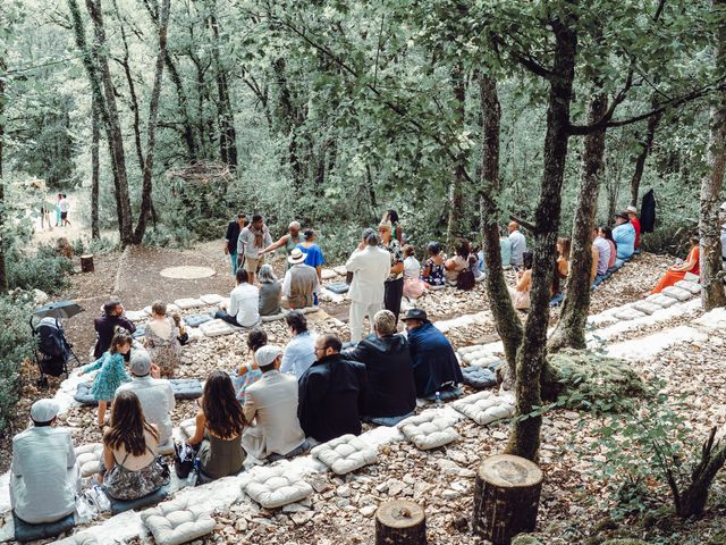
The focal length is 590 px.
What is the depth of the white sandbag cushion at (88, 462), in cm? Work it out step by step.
Edges: (88, 444), (88, 476)
Actual span: about 31.4 cm
Span in pixels = 476 - 444 = 32 px
Depth = focal length * actual span / span in pixels = 590 * 31.4 / 32 = 578.9 cm
